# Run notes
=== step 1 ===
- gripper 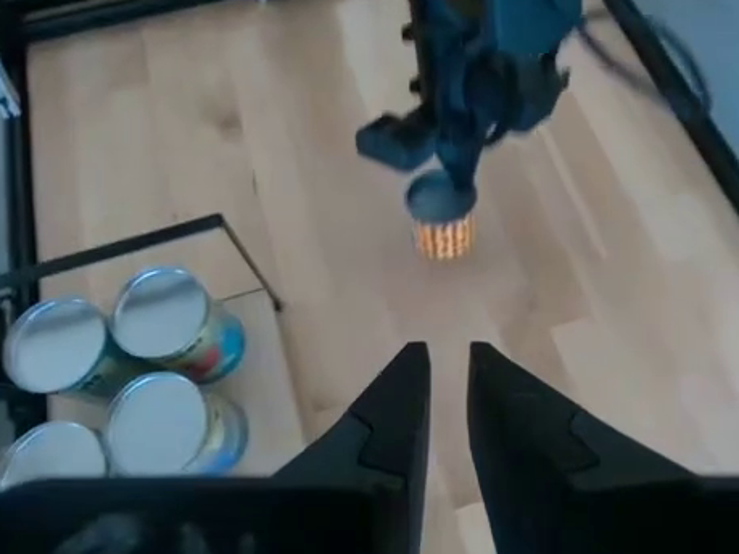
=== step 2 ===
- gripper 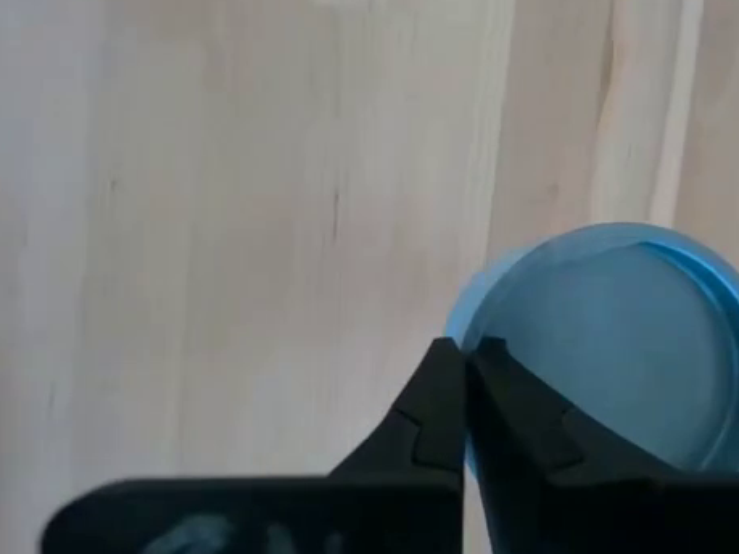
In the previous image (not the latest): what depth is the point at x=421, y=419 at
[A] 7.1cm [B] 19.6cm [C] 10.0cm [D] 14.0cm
[A]
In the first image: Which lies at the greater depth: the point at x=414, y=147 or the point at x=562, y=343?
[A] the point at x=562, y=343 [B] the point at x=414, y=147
[A]
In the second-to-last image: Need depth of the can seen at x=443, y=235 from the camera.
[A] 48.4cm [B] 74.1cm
[A]
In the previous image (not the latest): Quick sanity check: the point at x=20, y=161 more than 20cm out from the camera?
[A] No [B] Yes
[B]
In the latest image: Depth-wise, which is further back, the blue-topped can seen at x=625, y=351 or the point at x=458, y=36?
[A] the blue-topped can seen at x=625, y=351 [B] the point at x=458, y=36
[B]
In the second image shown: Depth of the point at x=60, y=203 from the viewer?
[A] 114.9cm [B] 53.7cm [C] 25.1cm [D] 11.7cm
[C]
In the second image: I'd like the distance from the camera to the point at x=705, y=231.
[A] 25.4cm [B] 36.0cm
[A]
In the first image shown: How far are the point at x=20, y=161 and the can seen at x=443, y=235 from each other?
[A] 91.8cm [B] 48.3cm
[B]
